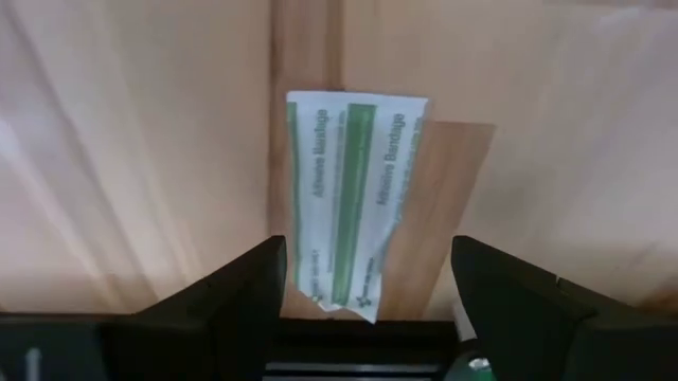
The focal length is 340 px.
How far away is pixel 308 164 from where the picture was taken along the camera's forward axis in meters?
0.097

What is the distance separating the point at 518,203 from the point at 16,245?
175mm

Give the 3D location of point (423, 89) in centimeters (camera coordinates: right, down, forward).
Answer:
(2.0, -2.6, 8.4)

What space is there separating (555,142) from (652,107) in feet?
0.078

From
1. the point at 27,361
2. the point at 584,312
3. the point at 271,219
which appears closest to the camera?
the point at 27,361

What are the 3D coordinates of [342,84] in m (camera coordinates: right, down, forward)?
(0.000, -0.026, 0.082)

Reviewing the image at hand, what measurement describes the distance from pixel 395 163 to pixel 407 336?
0.292 ft

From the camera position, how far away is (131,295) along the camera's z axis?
144mm

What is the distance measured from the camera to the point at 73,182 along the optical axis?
0.103 meters

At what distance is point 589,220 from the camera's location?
0.118 m

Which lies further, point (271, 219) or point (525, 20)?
point (271, 219)

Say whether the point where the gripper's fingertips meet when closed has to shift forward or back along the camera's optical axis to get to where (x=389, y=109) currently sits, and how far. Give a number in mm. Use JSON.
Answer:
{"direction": "back", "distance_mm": 23}

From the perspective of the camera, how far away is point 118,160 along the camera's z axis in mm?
98

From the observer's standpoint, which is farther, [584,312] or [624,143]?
[624,143]

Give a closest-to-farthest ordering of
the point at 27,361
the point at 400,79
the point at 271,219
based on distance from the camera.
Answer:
1. the point at 27,361
2. the point at 400,79
3. the point at 271,219

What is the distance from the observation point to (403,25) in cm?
7.4

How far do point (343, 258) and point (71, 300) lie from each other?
122 millimetres

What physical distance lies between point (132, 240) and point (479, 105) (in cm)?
12.1

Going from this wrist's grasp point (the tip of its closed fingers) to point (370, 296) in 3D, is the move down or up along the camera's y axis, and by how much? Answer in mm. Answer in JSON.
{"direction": "down", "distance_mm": 22}

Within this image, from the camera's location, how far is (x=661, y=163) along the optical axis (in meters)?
0.101

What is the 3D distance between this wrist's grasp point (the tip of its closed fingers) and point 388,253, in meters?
0.019

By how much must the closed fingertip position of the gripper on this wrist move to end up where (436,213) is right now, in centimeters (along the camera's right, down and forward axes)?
(2.1, -1.3, 0.4)

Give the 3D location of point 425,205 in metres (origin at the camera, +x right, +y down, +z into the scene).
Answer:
(0.027, 0.004, 0.110)

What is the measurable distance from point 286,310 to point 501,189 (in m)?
0.095

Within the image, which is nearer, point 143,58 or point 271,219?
point 143,58

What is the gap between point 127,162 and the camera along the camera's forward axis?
0.098m

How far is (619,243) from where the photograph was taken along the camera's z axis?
0.126 metres
